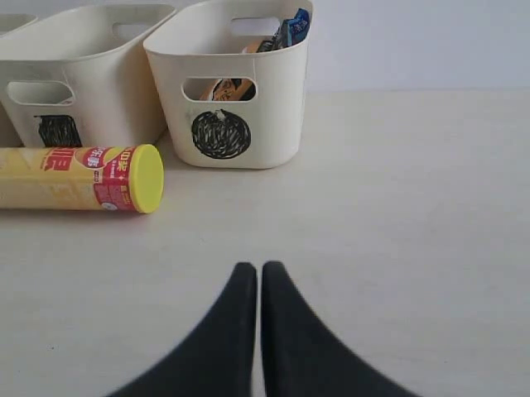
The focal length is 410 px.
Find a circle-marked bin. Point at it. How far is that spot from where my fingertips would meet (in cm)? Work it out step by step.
Where the fingertips would meet: at (261, 289), depth ≈ 12.0 cm
Circle-marked bin: at (263, 123), depth ≈ 44.3 cm
Forward = object depth - fingertip depth = 44.3 - 12.0 = 32.3 cm
Right of the fingertips ≈ 0.1 cm
Down from the fingertips ≈ -9.4 cm
Total distance = √(forward² + right² + down²) = √(32.3² + 0.1² + (-9.4)²) = 33.6 cm
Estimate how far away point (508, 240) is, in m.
0.368
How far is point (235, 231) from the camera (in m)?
0.400
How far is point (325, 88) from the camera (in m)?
0.666
